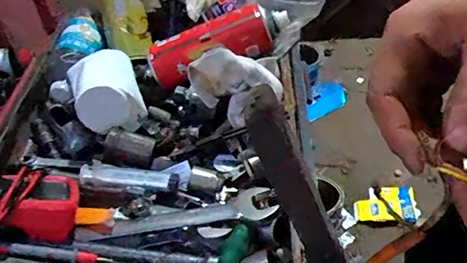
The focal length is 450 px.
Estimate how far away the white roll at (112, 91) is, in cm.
56.5
